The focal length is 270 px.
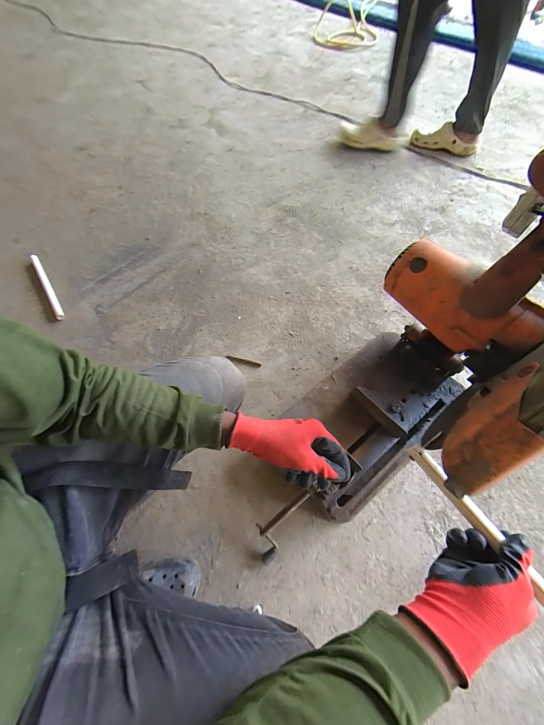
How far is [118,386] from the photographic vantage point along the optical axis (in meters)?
0.34

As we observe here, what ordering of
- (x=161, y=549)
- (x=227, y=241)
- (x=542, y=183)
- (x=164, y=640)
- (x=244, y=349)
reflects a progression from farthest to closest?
1. (x=227, y=241)
2. (x=244, y=349)
3. (x=161, y=549)
4. (x=164, y=640)
5. (x=542, y=183)

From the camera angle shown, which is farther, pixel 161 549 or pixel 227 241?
pixel 227 241

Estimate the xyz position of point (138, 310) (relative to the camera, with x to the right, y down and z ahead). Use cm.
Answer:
(-43.8, -17.0, 88.4)

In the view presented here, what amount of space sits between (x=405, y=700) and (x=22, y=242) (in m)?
1.51

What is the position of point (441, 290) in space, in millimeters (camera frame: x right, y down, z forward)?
(247, -105, 393)

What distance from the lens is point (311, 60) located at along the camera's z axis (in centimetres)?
153.8

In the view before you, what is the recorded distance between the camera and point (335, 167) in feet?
3.75

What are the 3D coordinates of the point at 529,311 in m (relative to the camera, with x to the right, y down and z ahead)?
(0.337, -0.066, 0.352)

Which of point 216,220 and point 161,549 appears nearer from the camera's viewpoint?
point 161,549

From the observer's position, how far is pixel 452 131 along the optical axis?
3.749 feet

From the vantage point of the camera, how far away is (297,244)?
0.97 m

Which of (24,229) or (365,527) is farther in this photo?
(24,229)

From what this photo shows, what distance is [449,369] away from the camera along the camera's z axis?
1.998 ft

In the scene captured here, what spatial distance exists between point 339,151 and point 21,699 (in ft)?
5.24

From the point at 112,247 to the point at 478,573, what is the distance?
126.7 cm

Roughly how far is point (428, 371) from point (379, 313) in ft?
0.85

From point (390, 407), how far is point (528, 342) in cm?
33.1

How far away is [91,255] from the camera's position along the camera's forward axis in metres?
0.99

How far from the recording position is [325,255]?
958 mm

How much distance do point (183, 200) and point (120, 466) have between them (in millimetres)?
1110

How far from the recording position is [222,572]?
58.1cm

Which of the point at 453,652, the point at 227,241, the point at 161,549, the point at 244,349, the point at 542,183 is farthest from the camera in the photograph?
the point at 227,241
